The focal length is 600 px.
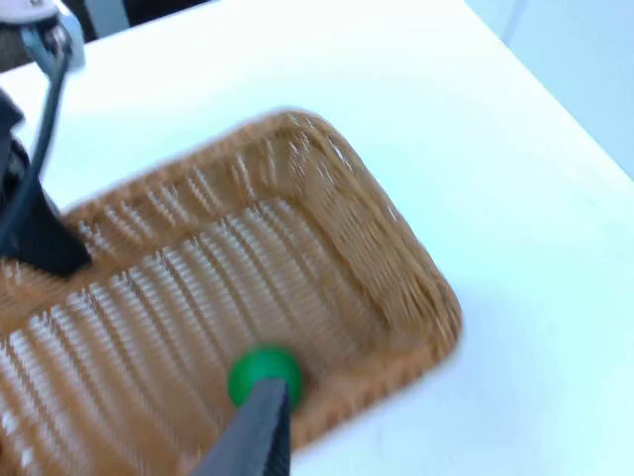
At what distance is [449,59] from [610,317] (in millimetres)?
328

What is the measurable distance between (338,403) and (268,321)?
173 mm

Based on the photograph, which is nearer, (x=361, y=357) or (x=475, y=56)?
(x=361, y=357)

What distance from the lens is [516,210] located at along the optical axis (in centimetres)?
59.1

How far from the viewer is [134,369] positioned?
1.657 feet

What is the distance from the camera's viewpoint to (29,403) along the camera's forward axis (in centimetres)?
49.1

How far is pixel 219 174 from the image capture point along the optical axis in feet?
1.620

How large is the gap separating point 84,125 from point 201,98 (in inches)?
4.80

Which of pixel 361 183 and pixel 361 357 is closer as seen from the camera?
pixel 361 183

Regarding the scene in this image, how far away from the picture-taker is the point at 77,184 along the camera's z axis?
59.1 cm

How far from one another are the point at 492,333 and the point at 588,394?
9.0 centimetres

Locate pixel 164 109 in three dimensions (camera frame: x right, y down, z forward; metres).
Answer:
(-0.158, -0.153, 0.637)

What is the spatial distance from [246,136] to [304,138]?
48 millimetres

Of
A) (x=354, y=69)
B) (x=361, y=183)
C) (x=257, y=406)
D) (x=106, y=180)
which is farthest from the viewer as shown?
(x=354, y=69)

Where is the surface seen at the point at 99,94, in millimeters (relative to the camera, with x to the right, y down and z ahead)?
(-228, -170, 643)

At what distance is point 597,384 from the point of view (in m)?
0.515

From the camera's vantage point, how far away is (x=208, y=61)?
66.9cm

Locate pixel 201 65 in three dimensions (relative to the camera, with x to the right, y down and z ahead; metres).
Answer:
(-0.125, -0.208, 0.666)

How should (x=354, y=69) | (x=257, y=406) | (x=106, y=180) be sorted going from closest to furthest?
(x=257, y=406), (x=106, y=180), (x=354, y=69)

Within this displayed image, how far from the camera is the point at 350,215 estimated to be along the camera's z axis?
1.600 feet

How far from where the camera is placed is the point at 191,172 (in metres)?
0.472

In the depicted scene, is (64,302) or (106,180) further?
(106,180)

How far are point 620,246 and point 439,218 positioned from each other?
17.1 centimetres
